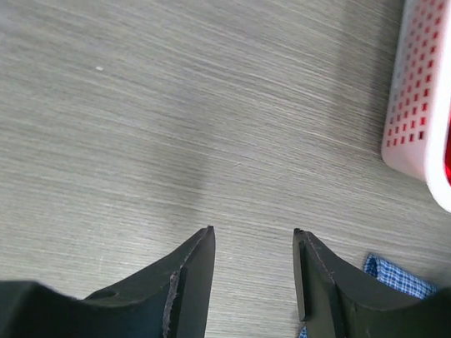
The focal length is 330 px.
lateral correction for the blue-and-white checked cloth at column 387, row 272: right
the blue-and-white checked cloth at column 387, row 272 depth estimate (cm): 31.7
